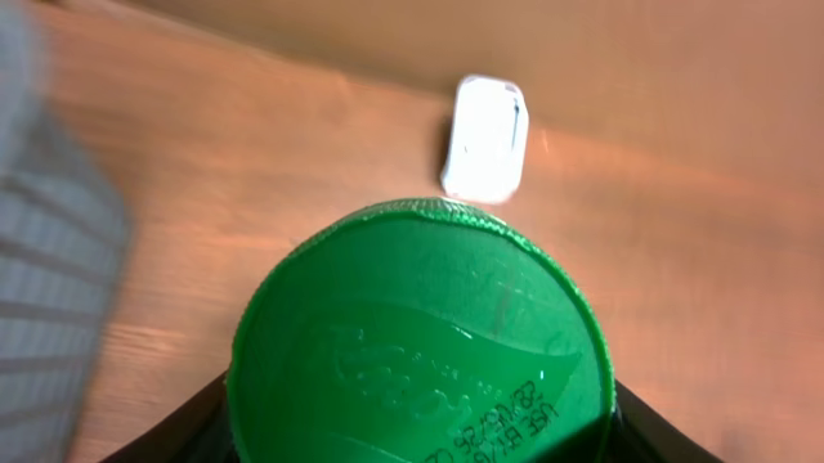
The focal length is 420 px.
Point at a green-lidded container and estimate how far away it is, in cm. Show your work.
Location: (421, 358)
Edge pixels: (238, 330), (599, 330)
Span in pixels = 599 - 238 = 361 px
True span ≈ 5.9 cm
Depth = focal length · true span / span in pixels = 420 · 5.9 / 361 = 6.9 cm
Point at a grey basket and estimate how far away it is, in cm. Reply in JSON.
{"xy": [65, 223], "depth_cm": 32.2}
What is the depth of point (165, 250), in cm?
47.7
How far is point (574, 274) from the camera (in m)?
0.58
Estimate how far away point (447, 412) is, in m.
0.07
